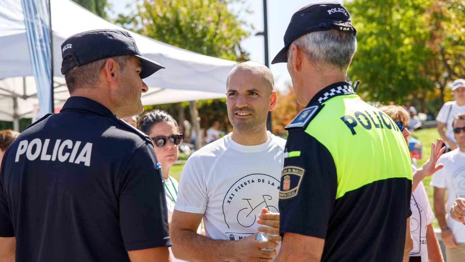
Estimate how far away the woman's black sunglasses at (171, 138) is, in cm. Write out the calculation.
Edge pixels: (152, 141), (183, 138)
True size ≈ 25.5 cm
Size in the image = √((183 - 152)² + (141 - 138)²) = 31 px
Focal length ≈ 430 px
Depth = focal length · true size / size in the image = 430 · 25.5 / 31 = 353.7 cm
